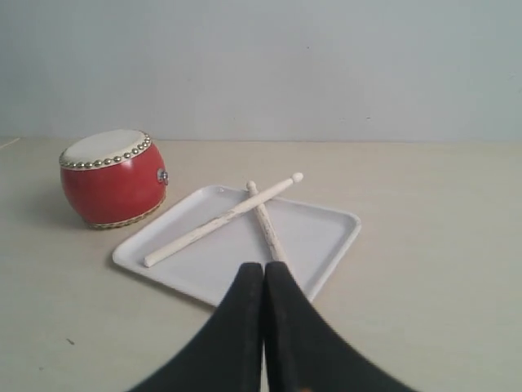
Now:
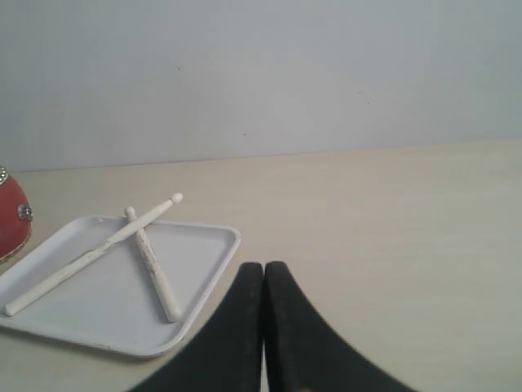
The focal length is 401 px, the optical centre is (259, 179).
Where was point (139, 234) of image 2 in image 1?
[259, 208]
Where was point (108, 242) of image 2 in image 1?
[233, 212]
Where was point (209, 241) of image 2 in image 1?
[327, 223]
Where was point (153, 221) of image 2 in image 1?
[273, 197]
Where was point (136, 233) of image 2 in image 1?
[257, 207]
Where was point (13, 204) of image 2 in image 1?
[154, 168]
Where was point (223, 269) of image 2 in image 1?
[342, 253]
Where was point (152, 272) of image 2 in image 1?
[272, 246]
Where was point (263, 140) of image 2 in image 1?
[390, 126]
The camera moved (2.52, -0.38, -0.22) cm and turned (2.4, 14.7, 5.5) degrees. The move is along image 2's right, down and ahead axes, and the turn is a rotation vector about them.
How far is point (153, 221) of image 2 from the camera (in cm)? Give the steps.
In image 1: (273, 197)
Lens distortion: small
Corrected for the turn = (273, 197) rotated by (-2.4, -14.7, -5.5) degrees = (171, 218)
Disparity in x = 171 - 153 = 18 px
Pixels from centre = 171 - 259 = -88 px
Depth = (focal length * move right - pixels from centre * move ahead) / disparity = (401 * 2.52 - (-88) * (-0.22)) / 18 = (1010.52 - 19.36) / 18 = 991.16 / 18 = 55.1 cm
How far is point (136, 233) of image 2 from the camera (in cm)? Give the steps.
In image 1: (257, 207)
Lens distortion: small
Corrected for the turn = (257, 207) rotated by (-2.4, -14.7, -5.5) degrees = (155, 230)
Disparity in x = 155 - 136 = 19 px
Pixels from centre = 155 - 259 = -104 px
Depth = (focal length * move right - pixels from centre * move ahead) / disparity = (401 * 2.52 - (-104) * (-0.22)) / 19 = (1010.52 - 22.88) / 19 = 987.64 / 19 = 52.0 cm
